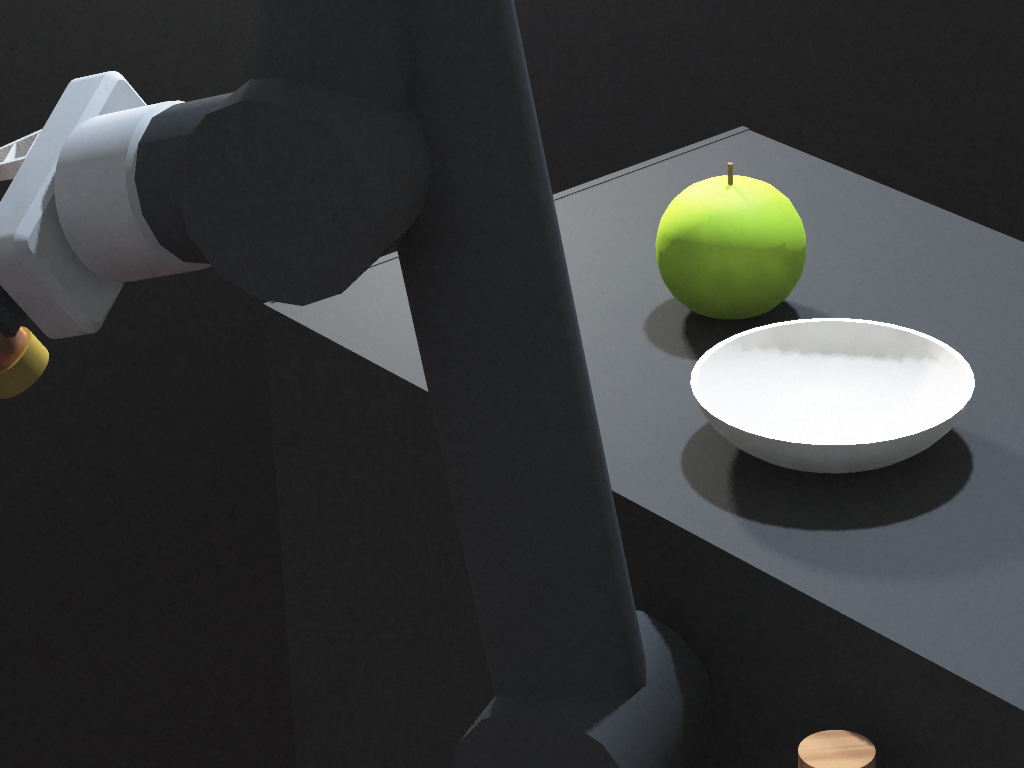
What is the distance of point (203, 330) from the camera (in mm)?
1916

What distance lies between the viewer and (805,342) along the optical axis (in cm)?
156.4

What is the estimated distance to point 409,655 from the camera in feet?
5.47

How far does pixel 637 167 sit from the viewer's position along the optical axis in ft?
5.90

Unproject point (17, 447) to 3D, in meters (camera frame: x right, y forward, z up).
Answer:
(-0.260, 1.860, -0.033)

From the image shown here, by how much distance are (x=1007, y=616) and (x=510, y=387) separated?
217mm

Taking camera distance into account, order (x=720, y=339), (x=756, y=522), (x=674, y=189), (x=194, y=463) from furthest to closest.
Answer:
1. (x=194, y=463)
2. (x=674, y=189)
3. (x=720, y=339)
4. (x=756, y=522)

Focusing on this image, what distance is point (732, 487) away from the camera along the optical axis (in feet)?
4.89

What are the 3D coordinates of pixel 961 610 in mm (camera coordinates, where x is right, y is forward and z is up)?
(177, 1395, -89)

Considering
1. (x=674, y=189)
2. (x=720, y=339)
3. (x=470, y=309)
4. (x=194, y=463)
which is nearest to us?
(x=470, y=309)

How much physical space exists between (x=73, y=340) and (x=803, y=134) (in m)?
0.53

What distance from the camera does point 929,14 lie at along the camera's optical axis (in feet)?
7.27

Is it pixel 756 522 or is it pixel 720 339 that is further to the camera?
pixel 720 339

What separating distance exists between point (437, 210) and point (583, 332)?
1.004 feet

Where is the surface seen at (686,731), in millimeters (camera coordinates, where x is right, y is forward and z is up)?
(71, 1449, -142)

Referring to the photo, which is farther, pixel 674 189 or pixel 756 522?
pixel 674 189

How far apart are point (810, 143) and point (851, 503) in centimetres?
73.6

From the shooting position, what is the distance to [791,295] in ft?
5.44

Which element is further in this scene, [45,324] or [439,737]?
[439,737]

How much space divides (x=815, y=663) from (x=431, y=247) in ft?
0.78

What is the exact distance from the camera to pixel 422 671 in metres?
1.66

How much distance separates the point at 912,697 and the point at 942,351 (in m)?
0.21

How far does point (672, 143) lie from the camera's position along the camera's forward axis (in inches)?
82.85
